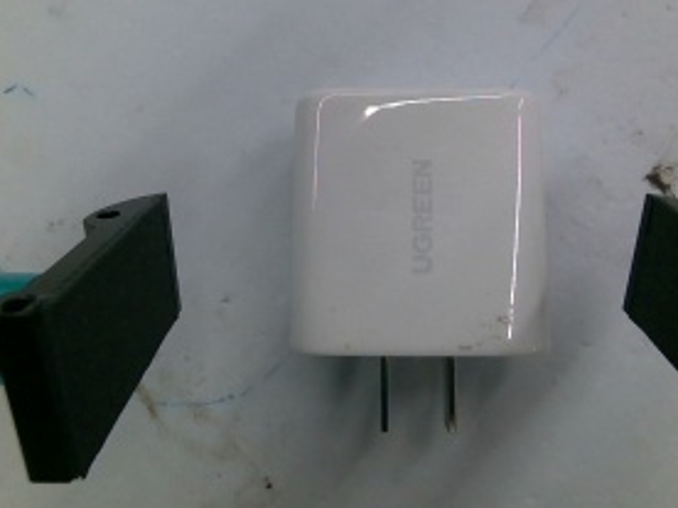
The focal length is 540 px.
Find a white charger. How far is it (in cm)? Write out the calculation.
Location: (418, 219)
Edge pixels: (291, 261), (544, 261)
Size in the image = 544 - 291 = 253 px
Actual size ≈ 4.5 cm
Depth = focal length · actual size / size in the image = 540 · 4.5 / 253 = 9.6 cm
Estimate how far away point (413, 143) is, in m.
0.097
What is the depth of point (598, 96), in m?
0.126
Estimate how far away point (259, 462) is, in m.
0.116
